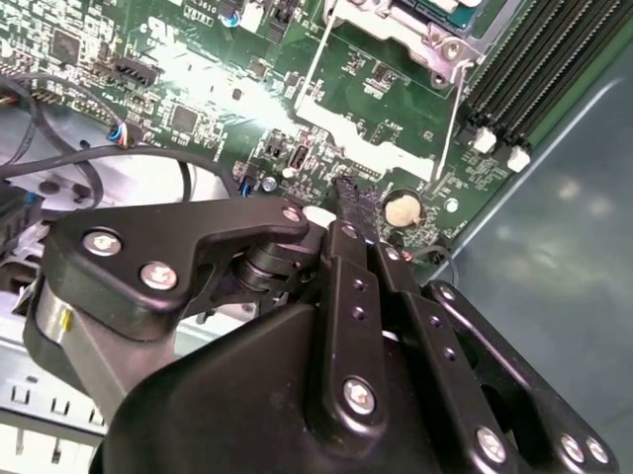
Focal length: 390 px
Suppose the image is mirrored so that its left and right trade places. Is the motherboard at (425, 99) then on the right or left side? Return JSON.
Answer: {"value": "left"}
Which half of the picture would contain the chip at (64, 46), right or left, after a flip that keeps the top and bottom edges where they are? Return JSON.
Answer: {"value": "right"}
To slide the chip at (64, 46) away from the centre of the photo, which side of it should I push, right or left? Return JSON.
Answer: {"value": "right"}
